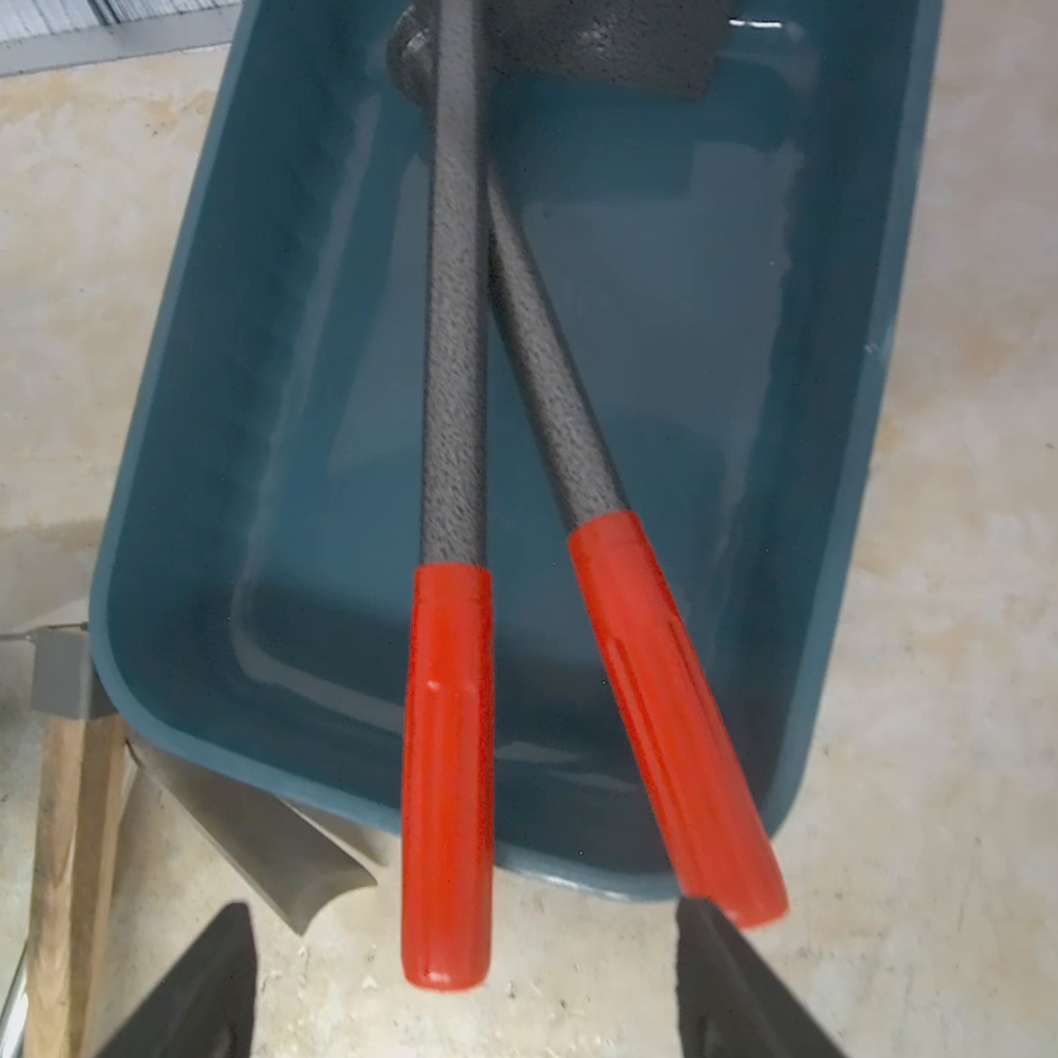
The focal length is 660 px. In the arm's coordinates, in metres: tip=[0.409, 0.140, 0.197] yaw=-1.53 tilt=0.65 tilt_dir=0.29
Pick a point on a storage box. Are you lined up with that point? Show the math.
Storage box: pixel (176, 405)
Where the gripper would land if lowered vertically: (555, 743)
Error right in the image ≈ -0.141 m
Error up in the image ≈ 0.122 m
Image right, in the arm's axes = (cos(yaw), sin(yaw)) = (cos(-1.53), sin(-1.53)) = (0.041, -0.999)
Image up, in the arm's axes = (-sin(yaw), cos(yaw)) = (0.999, 0.041)
Move = error right × image right + error up × image up = -0.141 × (0.041, -0.999) + 0.122 × (0.999, 0.041) = (0.116, 0.146) m
Goal = tip + move = (0.409, 0.140) + (0.116, 0.146) = (0.525, 0.286) m
Length of the move = √(0.116² + 0.146²) = 0.186 m
Lined up (within 0.02 m)? 0.186 ≥ 0.02, so no
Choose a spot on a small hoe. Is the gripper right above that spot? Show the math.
Small hoe: pixel (452, 324)
Where the gripper would land if lowered vertically: (555, 743)
Error right in the image ≈ -0.028 m
Error up in the image ≈ 0.136 m
Image right, in the arm's axes = (cos(yaw), sin(yaw)) = (cos(-1.53), sin(-1.53)) = (0.041, -0.999)
Image up, in the arm's axes = (-sin(yaw), cos(yaw)) = (0.999, 0.041)
Move = error right × image right + error up × image up = -0.028 × (0.041, -0.999) + 0.136 × (0.999, 0.041) = (0.135, 0.034) m
Goal = tip + move = (0.409, 0.140) + (0.135, 0.034) = (0.544, 0.174) m
Length of the move = √(0.135² + 0.034²) = 0.139 m
Lined up (within 0.02 m)? 0.139 ≥ 0.02, so no
